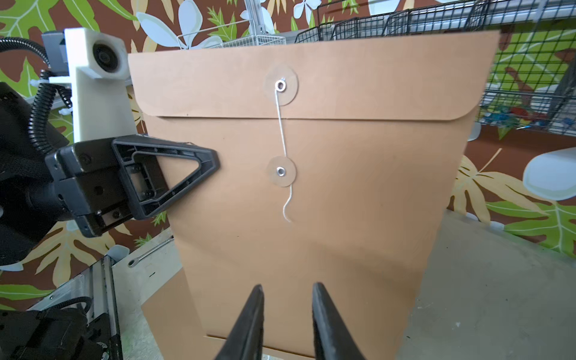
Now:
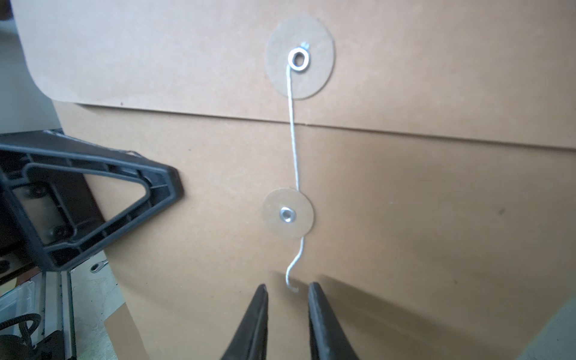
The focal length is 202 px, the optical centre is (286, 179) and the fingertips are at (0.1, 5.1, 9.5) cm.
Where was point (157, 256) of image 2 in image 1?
[202, 210]
